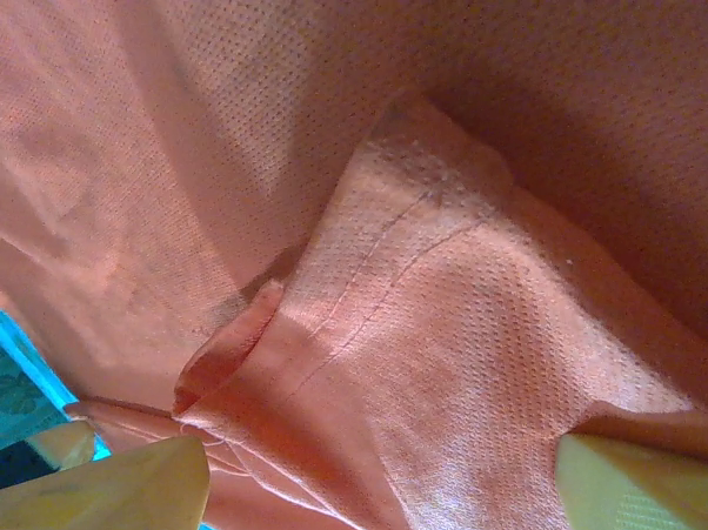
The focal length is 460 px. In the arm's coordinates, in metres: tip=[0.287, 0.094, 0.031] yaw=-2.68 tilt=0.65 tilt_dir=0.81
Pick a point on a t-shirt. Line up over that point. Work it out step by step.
T-shirt: at (447, 354)
Spot straight below the gripper: (428, 400)
Offset right in the image ≈ 0.003 m
Offset up in the image ≈ 0.017 m
Image right, in the arm's axes = (cos(yaw), sin(yaw)) = (cos(-2.68), sin(-2.68)) = (-0.895, -0.445)
Image up, in the arm's axes = (-sin(yaw), cos(yaw)) = (0.445, -0.895)
Move = offset right × image right + offset up × image up = 0.003 × (-0.895, -0.445) + 0.017 × (0.445, -0.895) = (0.005, -0.017) m
New position = tip + move = (0.287, 0.094) + (0.005, -0.017) = (0.292, 0.077) m
Distance to move = √(0.005² + (-0.017)²) = 0.018 m
Lined up before the move (within 0.02 m)? 0.018 < 0.02, so yes
